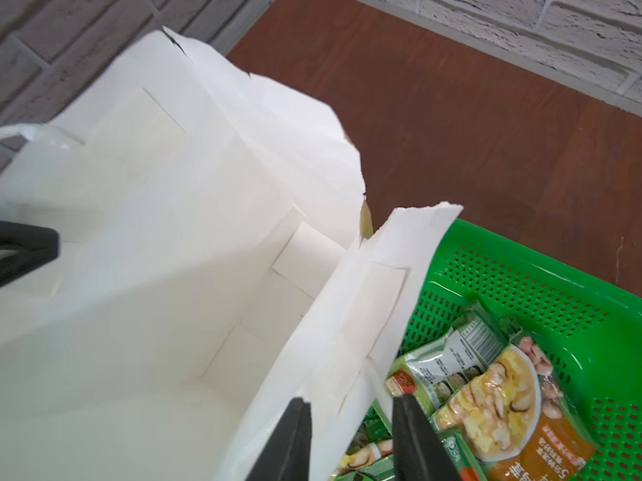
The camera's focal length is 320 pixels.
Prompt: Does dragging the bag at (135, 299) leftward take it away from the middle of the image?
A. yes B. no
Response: A.

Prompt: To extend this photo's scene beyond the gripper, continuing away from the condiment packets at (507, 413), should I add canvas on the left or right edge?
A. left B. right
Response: A.

